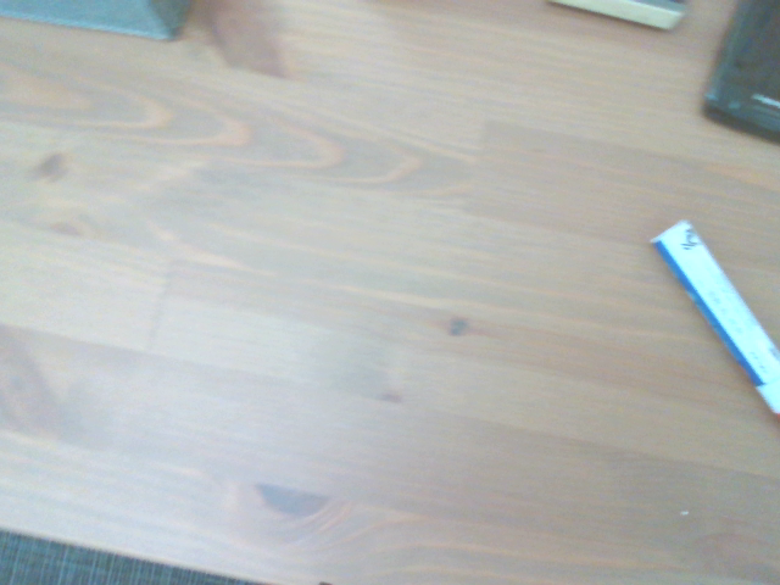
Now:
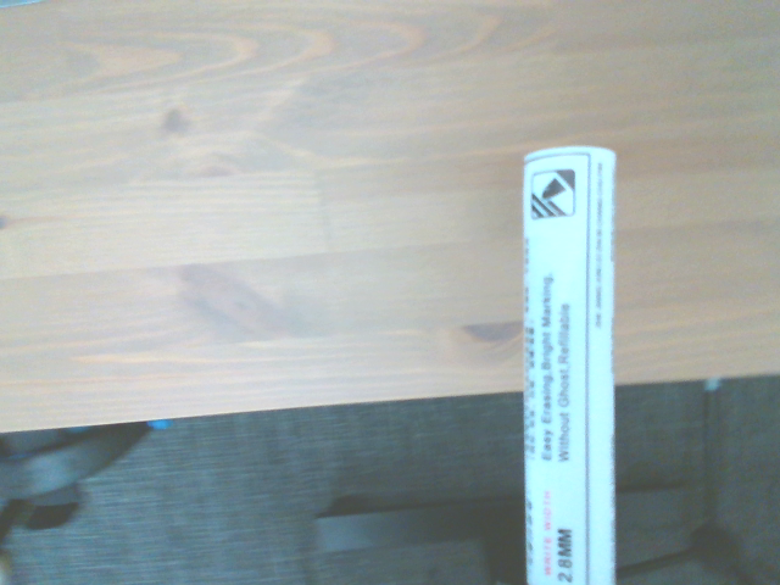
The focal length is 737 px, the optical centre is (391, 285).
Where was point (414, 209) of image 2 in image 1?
[257, 330]
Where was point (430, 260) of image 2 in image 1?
[257, 392]
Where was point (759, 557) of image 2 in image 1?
out of view
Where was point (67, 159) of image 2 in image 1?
out of view
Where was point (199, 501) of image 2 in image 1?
out of view
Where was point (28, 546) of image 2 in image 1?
out of view
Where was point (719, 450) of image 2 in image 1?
out of view
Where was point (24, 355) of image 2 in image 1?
out of view
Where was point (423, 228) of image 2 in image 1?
[260, 354]
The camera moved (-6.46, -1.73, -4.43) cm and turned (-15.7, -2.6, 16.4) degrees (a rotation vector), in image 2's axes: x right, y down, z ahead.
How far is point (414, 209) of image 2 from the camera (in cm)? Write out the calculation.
Same point in image 1: (257, 330)
Lens distortion: small
Without the rotation = (257, 330) rotated by (15.7, 2.6, -16.4) degrees = (279, 161)
Disparity in x = 279 - 414 = -135 px
Pixels from centre = 279 - 391 = -112 px
Depth = (focal length * move right - pixels from centre * move ahead) / disparity = (737 * (-6.46) - (-112) * (-4.43)) / (-135) = (-4761.02 - 496.16) / (-135) = -5257.18 / (-135) = 38.9 cm
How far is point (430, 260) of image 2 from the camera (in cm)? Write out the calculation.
Same point in image 1: (257, 392)
Lens distortion: small
Without the rotation = (257, 392) rotated by (15.7, 2.6, -16.4) degrees = (298, 220)
Disparity in x = 298 - 430 = -132 px
Pixels from centre = 298 - 391 = -93 px
Depth = (focal length * move right - pixels from centre * move ahead) / disparity = (737 * (-6.46) - (-93) * (-4.43)) / (-132) = (-4761.02 - 411.99) / (-132) = -5173.01 / (-132) = 39.2 cm
